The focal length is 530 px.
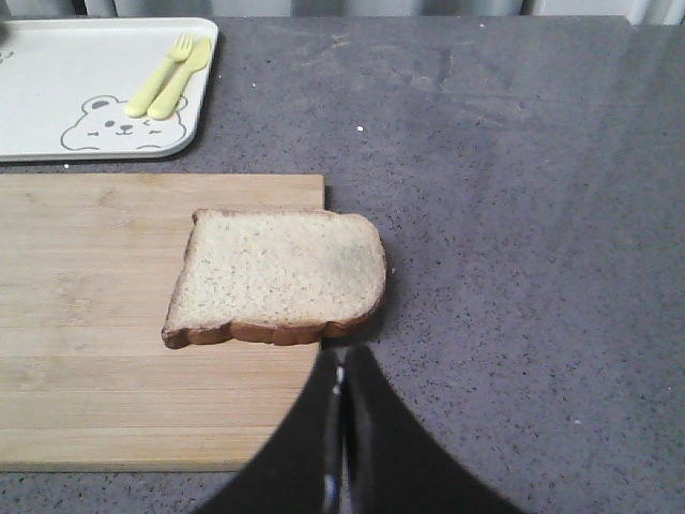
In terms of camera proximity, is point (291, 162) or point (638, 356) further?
point (291, 162)

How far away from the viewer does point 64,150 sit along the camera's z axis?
0.485 metres

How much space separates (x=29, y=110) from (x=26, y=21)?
0.187m

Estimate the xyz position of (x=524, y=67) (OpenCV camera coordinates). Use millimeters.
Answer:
(207, -197, 592)

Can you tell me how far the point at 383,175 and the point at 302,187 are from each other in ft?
0.264

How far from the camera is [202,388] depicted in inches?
12.29

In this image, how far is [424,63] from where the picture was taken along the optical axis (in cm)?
60.1

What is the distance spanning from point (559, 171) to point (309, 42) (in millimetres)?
335

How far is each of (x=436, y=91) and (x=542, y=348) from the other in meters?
0.315

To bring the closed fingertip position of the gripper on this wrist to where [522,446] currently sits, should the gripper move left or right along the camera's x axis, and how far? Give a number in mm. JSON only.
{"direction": "right", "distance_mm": 102}

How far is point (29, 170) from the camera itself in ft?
1.535

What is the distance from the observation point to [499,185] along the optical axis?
45.9cm

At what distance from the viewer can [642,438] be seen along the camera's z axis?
0.307 meters

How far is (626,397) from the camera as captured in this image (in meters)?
0.324

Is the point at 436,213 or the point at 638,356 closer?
the point at 638,356

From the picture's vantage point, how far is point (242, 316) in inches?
12.85

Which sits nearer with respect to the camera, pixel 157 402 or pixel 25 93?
pixel 157 402

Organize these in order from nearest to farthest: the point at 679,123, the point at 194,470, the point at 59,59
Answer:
the point at 194,470, the point at 679,123, the point at 59,59

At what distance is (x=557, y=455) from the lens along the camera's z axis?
0.301m

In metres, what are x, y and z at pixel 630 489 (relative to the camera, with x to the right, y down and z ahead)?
(0.158, 0.133, 0.288)

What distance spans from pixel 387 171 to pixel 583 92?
248 millimetres

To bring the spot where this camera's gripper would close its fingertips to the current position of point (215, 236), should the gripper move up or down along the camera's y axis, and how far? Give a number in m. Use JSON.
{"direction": "up", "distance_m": 0.038}

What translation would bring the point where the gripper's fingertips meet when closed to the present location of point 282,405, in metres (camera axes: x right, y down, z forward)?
(-0.036, 0.061, 0.189)

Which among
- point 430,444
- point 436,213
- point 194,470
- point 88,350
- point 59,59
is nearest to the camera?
point 430,444

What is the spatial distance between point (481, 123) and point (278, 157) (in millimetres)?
202

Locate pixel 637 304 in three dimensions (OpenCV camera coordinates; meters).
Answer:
(0.208, 0.042, 0.371)

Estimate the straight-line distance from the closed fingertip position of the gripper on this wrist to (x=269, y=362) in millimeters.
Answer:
216
